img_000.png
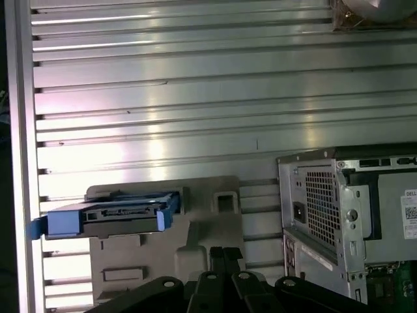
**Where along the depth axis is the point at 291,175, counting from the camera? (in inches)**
14.2 inches.

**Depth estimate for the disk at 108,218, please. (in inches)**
8.6 inches.

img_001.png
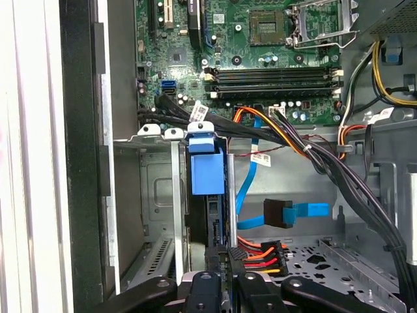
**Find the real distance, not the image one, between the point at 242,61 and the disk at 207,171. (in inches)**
7.6 inches.

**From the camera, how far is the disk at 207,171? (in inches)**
6.7 inches.

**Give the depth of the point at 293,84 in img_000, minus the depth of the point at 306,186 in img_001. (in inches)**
2.1 inches.

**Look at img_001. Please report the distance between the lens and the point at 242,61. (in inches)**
12.3 inches.

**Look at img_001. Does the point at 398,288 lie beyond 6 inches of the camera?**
Yes.

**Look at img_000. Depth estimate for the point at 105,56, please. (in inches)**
15.0 inches.

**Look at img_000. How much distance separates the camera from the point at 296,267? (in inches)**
12.5 inches.

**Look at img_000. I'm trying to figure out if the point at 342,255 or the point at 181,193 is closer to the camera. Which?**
The point at 342,255.

